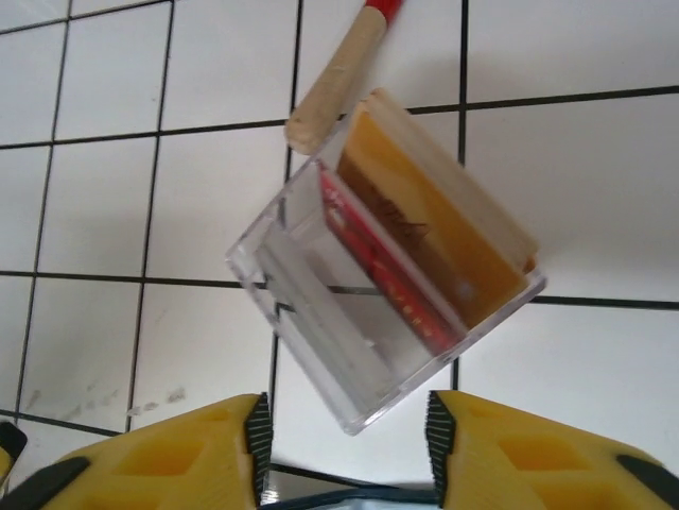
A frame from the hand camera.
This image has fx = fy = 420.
How far is point (472, 77) located from point (638, 205) in metres? Answer in JSON. Answer: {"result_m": 0.103}
Based on this photo, what's the distance between point (196, 96) and point (460, 343) in metres? Answer in JSON. Answer: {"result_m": 0.233}
Give me the depth of point (115, 462). Answer in metres. Answer in JSON. Answer: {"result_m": 0.063}
Give me the range from the camera to point (460, 343). Answer in metres. Answer in JSON. Answer: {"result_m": 0.153}
How much further from the camera does point (472, 77) appear to be than point (638, 205) in metres? Answer in JSON. Answer: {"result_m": 0.030}
Please tell me the depth of point (63, 200) as seen from the camera. Answer in metres. Answer in JSON. Answer: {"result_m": 0.306}
